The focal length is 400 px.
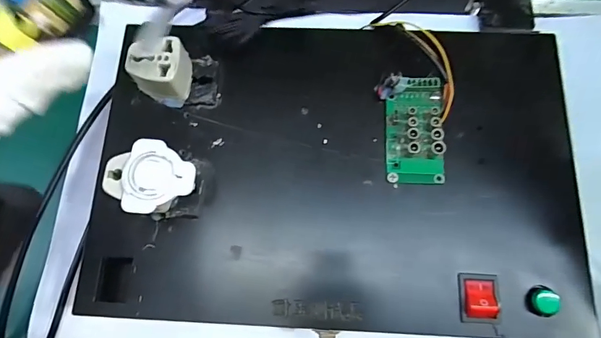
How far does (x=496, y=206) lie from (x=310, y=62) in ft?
0.610

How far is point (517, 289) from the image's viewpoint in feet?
0.894

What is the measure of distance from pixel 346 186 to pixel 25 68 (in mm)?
200

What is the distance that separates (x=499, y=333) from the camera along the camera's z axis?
0.861 feet

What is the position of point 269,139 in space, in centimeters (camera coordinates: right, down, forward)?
(-2.4, -2.2, 30.6)

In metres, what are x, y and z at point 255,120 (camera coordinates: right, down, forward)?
(-0.035, -0.037, 0.312)

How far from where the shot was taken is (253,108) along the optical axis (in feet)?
1.040

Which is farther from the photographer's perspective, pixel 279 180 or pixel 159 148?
pixel 279 180

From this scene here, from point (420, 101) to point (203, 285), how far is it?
205mm

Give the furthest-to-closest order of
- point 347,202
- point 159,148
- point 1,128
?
point 347,202 > point 159,148 > point 1,128

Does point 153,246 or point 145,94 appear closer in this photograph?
point 153,246

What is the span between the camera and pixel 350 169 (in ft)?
0.967

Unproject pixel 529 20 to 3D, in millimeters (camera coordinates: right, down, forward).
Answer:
(217, -141, 387)

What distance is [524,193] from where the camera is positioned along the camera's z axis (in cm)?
29.2

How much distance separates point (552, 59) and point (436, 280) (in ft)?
0.645

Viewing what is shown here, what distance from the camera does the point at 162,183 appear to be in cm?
25.4

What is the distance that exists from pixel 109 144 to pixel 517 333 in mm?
316

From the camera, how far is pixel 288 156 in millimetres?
300

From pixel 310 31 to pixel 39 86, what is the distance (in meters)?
0.218

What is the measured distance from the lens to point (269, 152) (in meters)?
0.302

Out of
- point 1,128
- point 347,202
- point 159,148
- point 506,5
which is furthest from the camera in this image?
point 506,5

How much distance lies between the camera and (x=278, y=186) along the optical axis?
294 millimetres
